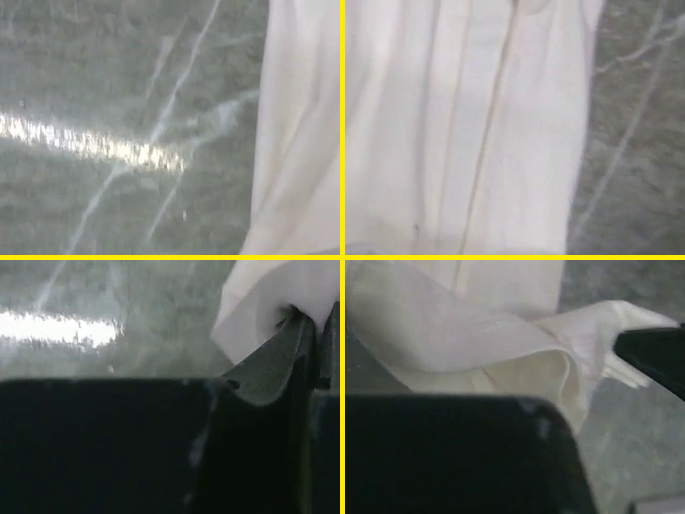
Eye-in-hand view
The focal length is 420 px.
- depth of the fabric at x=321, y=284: 5.9 inches.
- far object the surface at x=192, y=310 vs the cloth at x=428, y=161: The cloth at x=428, y=161.
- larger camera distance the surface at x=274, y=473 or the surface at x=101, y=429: The surface at x=274, y=473.
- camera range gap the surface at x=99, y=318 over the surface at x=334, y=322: 3.8 inches.
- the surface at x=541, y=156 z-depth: 11.9 inches.
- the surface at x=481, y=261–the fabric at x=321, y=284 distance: 6.9 inches.
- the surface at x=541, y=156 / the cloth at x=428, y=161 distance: 3.7 inches.
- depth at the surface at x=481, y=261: 11.4 inches.
